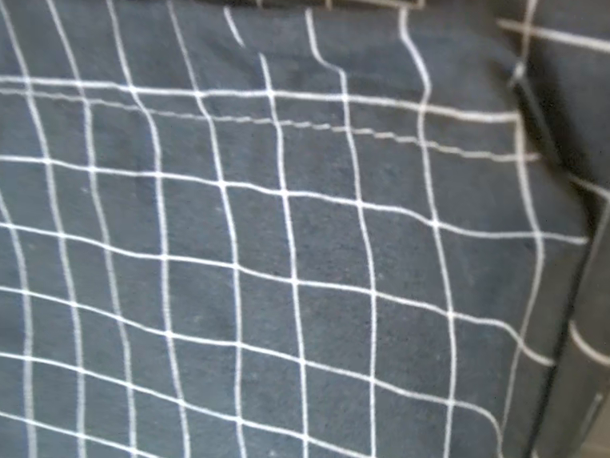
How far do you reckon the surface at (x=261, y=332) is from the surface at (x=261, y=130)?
37 millimetres
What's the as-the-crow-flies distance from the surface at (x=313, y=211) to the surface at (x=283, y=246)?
10 millimetres
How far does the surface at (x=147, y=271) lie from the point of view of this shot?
129 millimetres
